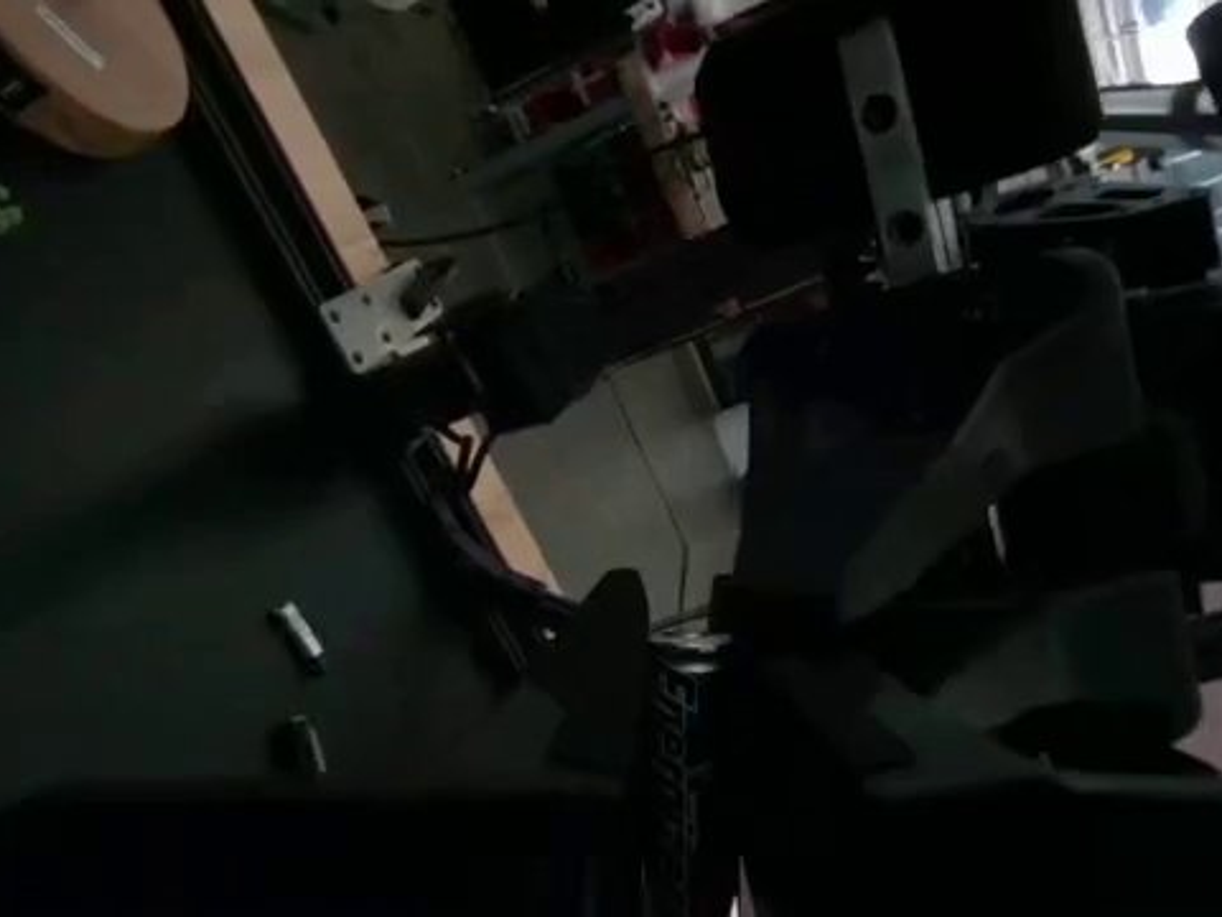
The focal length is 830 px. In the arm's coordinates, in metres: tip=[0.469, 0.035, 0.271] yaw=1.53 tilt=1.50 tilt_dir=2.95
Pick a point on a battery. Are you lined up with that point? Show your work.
Battery: at (688, 857)
Where the gripper would land, going straight down: (672, 609)
Gap right in the picture ≈ 0.002 m
Gap up in the picture ≈ -0.035 m
Picture right, in the arm's axes = (cos(yaw), sin(yaw)) = (cos(1.53), sin(1.53)) = (0.041, 0.999)
Picture up, in the arm's axes = (-sin(yaw), cos(yaw)) = (-0.999, 0.041)
Move = gap right * picture right + gap up * picture up = 0.002 * (0.041, 0.999) + (-0.035) * (-0.999, 0.041) = (0.035, 0.001) m
New position = tip + move = (0.469, 0.035) + (0.035, 0.001) = (0.504, 0.036) m
Length of the move = sqrt(0.035^2 + 0.001^2) = 0.035 m
Lined up (within 0.02 m)? 0.035 >= 0.02, so no
